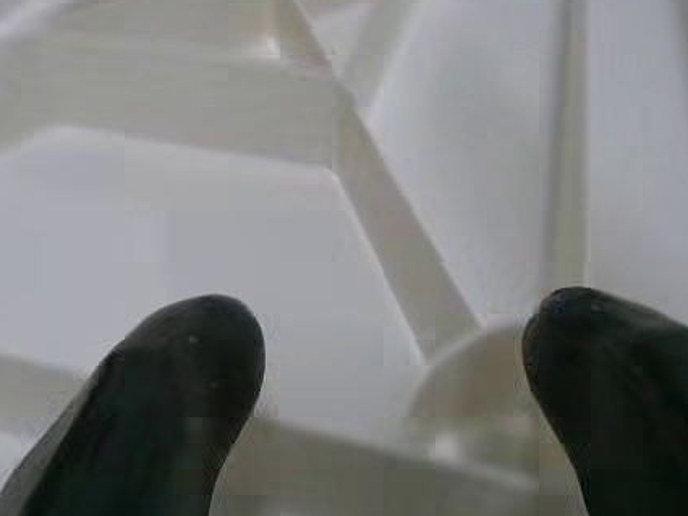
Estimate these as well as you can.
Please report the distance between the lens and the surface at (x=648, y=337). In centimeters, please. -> The camera is 7.3 centimeters from the surface at (x=648, y=337).
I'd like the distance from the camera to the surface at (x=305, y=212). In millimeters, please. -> Looks like 161 millimeters.
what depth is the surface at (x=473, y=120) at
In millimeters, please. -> It's about 178 millimeters away.
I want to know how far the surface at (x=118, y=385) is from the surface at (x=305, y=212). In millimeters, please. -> Around 96 millimeters.
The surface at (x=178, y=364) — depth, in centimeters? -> 7.8 centimeters, roughly.
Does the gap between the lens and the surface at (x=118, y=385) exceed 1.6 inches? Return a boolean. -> True
